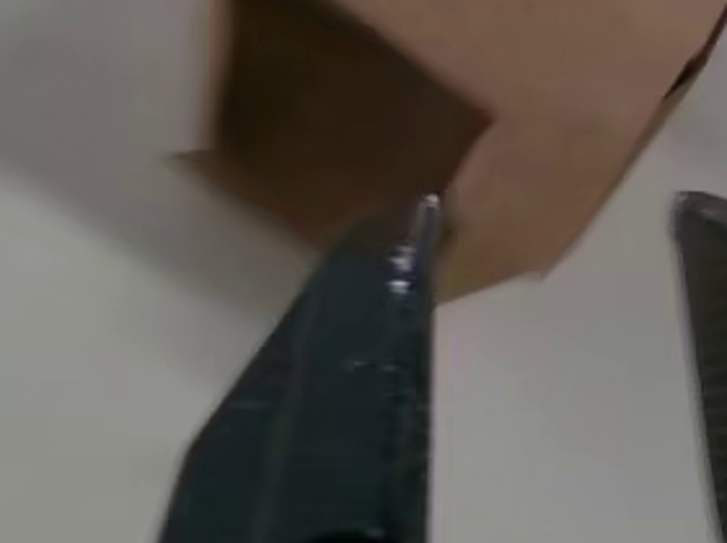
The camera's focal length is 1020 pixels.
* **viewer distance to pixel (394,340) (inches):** 2.8
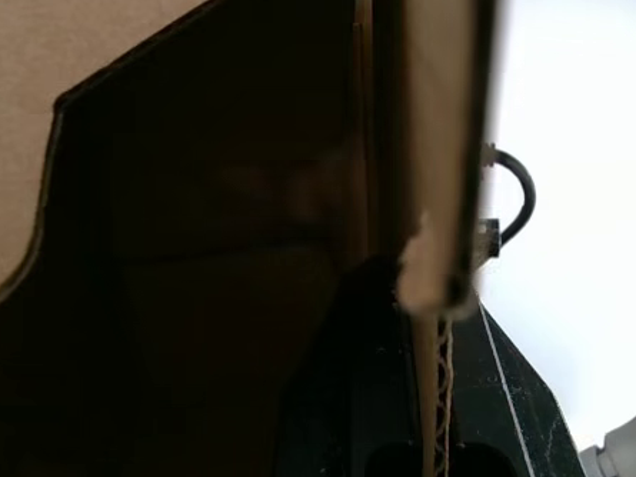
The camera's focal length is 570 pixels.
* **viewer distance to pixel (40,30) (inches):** 2.1
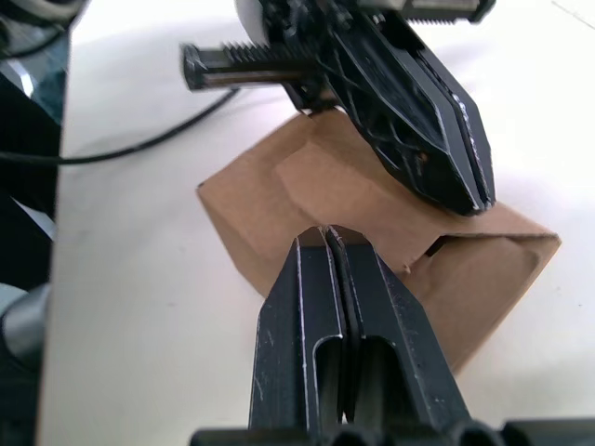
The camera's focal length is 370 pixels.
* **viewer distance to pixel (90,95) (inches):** 11.2
